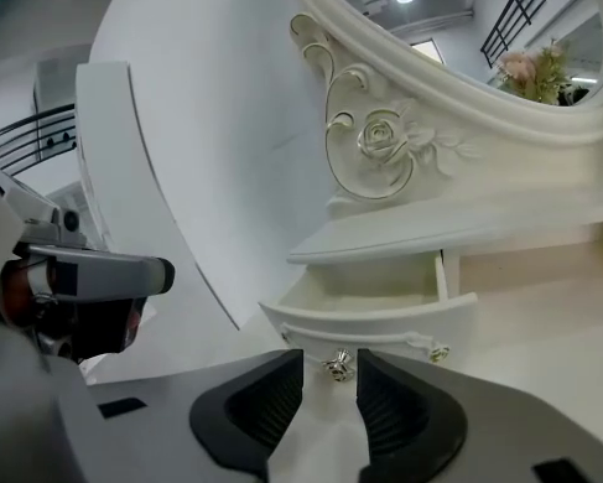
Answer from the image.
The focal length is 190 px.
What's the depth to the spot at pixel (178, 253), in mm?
about 718mm
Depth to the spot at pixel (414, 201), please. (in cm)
about 21.6cm
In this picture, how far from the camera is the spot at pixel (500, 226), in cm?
about 9.4cm
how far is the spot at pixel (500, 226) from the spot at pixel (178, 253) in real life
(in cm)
about 90.4cm
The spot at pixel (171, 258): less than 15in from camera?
no
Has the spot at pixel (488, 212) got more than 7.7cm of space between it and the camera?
yes
